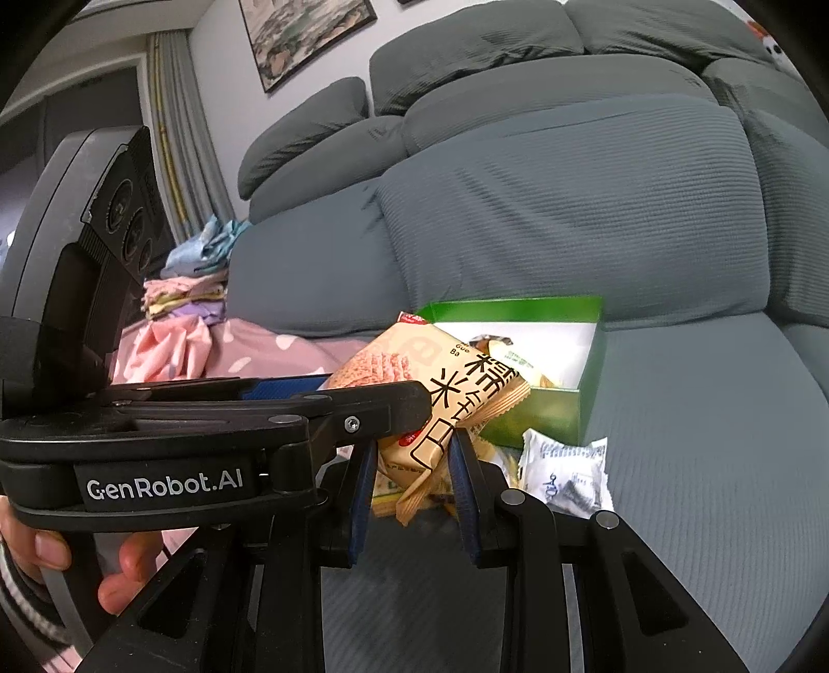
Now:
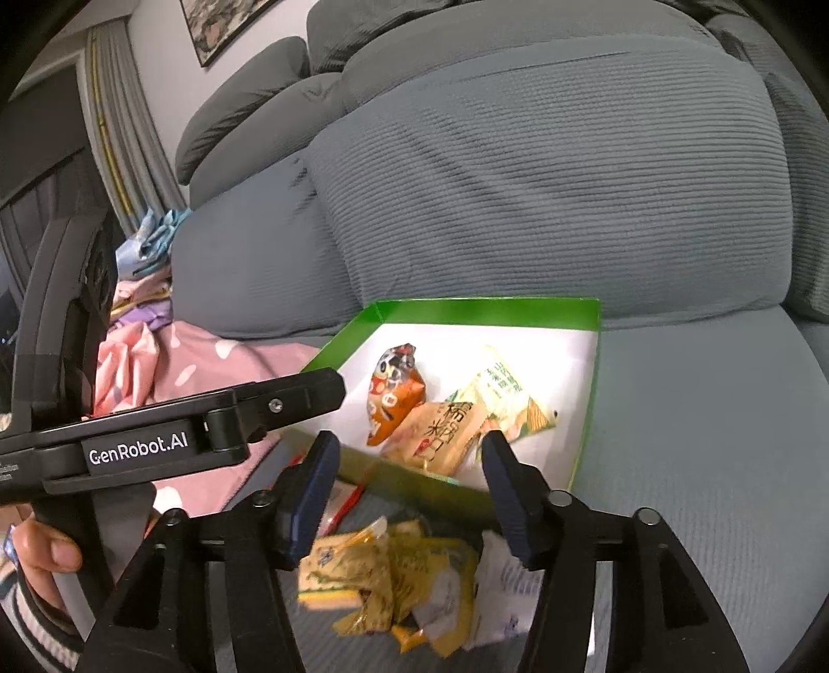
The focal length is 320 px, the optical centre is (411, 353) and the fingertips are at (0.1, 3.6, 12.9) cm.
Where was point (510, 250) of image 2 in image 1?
[537, 265]
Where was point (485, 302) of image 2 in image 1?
[512, 303]
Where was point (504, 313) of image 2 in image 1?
[527, 311]
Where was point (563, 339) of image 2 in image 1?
[571, 330]
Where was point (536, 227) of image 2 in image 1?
[557, 248]
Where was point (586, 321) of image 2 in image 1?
[589, 315]
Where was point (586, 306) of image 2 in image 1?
[590, 303]
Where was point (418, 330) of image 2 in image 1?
[460, 326]
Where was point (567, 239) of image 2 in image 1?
[579, 257]
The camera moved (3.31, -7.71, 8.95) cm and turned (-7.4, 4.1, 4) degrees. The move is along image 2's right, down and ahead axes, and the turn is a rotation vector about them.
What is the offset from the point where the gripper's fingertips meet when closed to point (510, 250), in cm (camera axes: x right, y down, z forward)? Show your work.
Same point in image 1: (537, 265)
Lens distortion: too large to triangulate
Depth by eye ~ 31.2 cm
Right of the camera ~ 10.4 cm
Down from the camera ~ -10.8 cm
Offset = (right, down, depth) - fingertips = (10.4, -10.8, 31.2) - (0.1, 3.6, 12.9) = (10.3, -14.4, 18.3) cm
Between the fingers? no
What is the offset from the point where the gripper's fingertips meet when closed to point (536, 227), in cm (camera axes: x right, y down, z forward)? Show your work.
Same point in image 1: (557, 248)
Lens distortion: too large to triangulate
Depth by eye ~ 28.6 cm
Right of the camera ~ 12.6 cm
Down from the camera ~ -12.7 cm
Offset = (right, down, depth) - fingertips = (12.6, -12.7, 28.6) - (0.1, 3.6, 12.9) = (12.5, -16.3, 15.7) cm
Between the fingers? no
